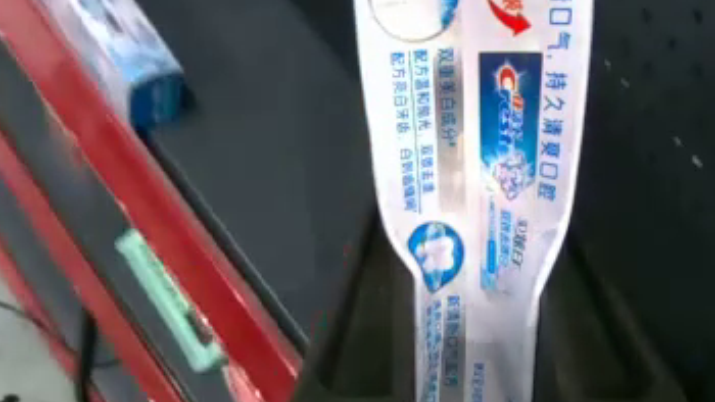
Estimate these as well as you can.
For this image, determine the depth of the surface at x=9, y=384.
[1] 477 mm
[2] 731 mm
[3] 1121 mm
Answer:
[3]
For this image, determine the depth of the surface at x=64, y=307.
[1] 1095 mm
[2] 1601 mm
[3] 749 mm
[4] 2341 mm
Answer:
[1]
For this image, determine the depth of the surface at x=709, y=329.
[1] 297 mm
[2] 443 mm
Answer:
[2]
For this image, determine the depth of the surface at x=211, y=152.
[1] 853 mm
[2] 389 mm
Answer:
[2]
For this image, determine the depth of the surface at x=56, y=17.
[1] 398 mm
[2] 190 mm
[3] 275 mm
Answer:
[1]
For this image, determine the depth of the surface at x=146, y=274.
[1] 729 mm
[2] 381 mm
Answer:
[1]
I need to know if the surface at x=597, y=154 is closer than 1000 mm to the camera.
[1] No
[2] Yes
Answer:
[2]
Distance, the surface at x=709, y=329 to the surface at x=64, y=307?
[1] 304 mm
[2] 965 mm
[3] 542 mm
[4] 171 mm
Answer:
[2]
